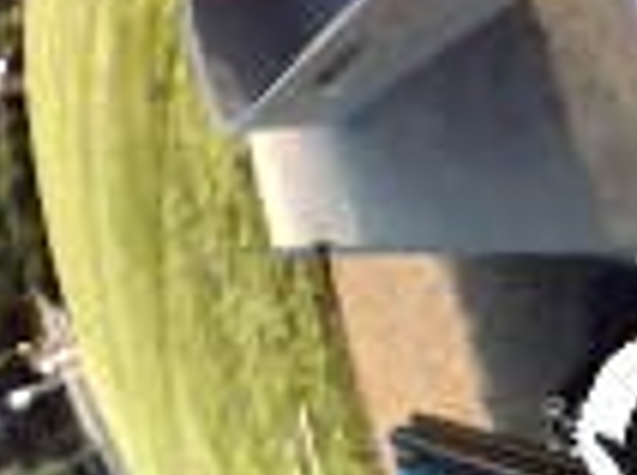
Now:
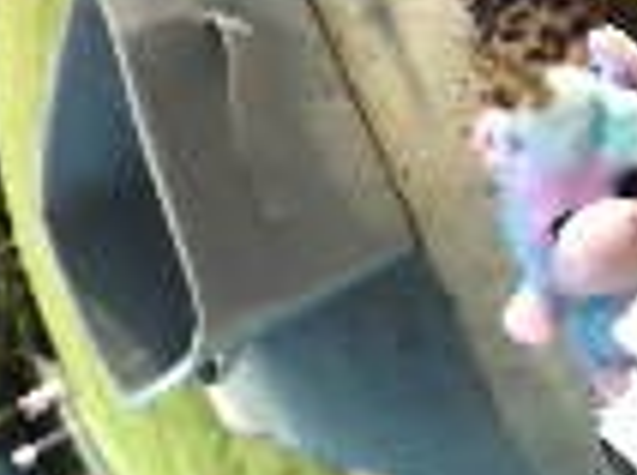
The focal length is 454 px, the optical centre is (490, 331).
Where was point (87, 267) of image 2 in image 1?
[218, 28]
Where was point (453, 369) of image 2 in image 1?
[536, 95]
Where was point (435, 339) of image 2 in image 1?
[524, 71]
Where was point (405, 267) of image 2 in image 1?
[509, 19]
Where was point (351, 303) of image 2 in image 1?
[454, 58]
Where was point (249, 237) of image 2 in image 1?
out of view
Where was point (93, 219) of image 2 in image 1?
[229, 1]
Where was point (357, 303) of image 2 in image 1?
[460, 56]
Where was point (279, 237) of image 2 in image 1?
out of view
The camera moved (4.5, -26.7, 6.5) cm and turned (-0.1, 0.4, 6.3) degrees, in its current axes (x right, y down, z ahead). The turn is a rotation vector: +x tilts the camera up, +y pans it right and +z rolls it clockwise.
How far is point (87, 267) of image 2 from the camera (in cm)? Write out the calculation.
Match in image 1: (218, 28)
Lens distortion: too large to triangulate
Depth ≈ 38.0 cm
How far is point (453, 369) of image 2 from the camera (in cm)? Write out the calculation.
Match in image 1: (536, 95)
Lens distortion: too large to triangulate
Depth ≈ 35.4 cm
